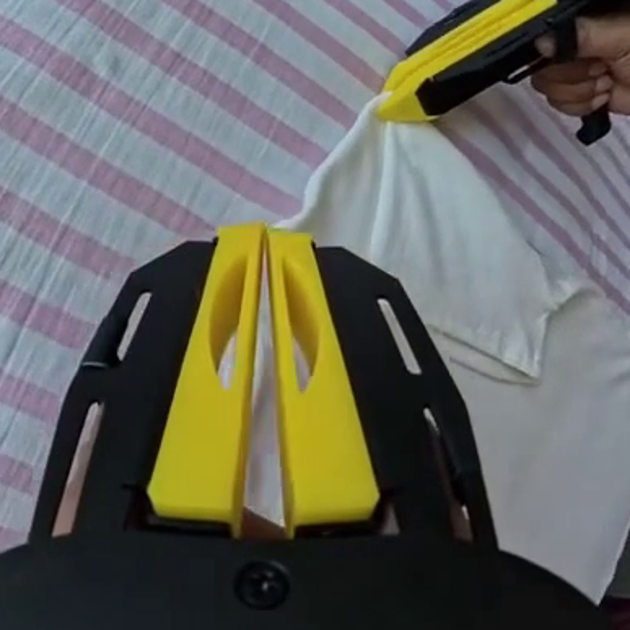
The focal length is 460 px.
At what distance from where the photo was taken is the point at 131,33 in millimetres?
237

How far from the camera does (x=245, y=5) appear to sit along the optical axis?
27.8cm

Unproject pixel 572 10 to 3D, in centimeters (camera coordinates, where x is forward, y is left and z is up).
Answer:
(23.4, -17.9, 18.7)

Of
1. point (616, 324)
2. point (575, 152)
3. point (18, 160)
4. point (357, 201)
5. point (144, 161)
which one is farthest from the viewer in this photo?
point (616, 324)

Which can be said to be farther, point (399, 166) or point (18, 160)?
point (399, 166)

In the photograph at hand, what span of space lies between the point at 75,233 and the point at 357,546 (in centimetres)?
23.7

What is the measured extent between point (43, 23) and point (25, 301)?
0.171 m

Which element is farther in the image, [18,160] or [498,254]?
[498,254]

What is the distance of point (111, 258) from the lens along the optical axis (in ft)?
0.807

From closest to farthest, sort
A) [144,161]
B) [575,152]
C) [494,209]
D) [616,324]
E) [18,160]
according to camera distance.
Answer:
[18,160] → [144,161] → [494,209] → [575,152] → [616,324]

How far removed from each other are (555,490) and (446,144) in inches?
17.11

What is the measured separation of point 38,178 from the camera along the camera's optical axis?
219 mm

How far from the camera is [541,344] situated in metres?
0.450

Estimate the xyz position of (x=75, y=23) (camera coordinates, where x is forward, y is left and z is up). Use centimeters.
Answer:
(21.6, 14.5, 17.6)

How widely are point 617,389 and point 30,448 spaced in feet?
2.281

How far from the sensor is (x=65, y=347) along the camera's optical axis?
0.774 feet

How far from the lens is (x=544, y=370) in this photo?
476 millimetres

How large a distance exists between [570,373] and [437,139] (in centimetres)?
33.4

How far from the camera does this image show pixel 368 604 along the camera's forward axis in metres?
0.053

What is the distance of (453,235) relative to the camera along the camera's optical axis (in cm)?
37.5

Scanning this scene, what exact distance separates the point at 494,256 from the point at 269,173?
225 millimetres

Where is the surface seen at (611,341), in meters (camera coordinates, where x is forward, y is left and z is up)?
(0.564, -0.403, -0.049)

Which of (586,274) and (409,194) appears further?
(586,274)
